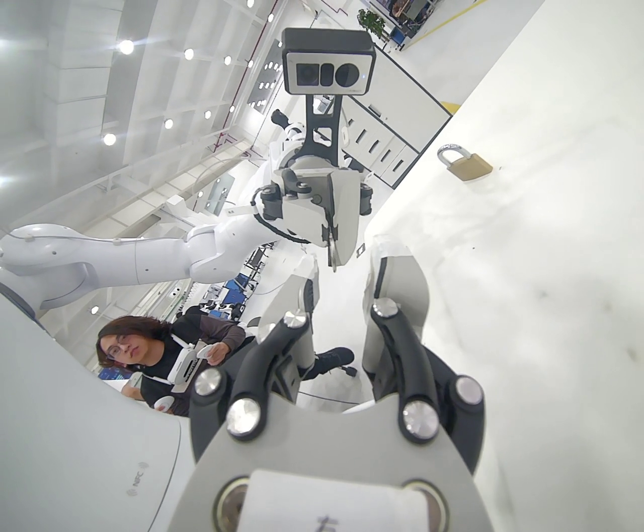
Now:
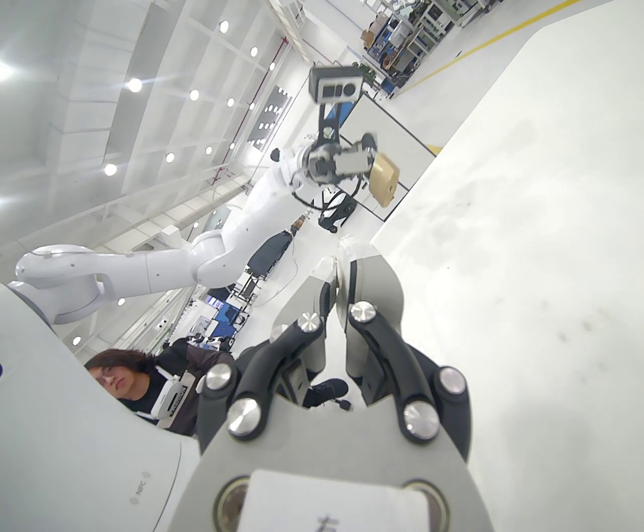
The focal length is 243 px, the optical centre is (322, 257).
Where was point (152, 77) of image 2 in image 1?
[143, 38]
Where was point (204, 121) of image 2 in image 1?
[202, 83]
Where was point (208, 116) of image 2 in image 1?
[205, 77]
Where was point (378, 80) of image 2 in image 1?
[387, 30]
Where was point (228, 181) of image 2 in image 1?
[229, 147]
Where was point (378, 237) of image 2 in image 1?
[387, 207]
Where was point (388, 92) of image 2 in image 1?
[398, 43]
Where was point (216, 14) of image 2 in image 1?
out of view
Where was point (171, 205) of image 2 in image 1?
[174, 174]
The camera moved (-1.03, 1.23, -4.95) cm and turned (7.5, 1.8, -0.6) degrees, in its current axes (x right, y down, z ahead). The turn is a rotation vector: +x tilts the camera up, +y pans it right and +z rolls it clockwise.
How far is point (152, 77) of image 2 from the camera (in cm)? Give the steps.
In image 1: (143, 38)
Lens distortion: too large to triangulate
Depth ~ 325.9 cm
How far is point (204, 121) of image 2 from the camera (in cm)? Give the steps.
In image 1: (202, 83)
Lens distortion: too large to triangulate
Depth ~ 500.2 cm
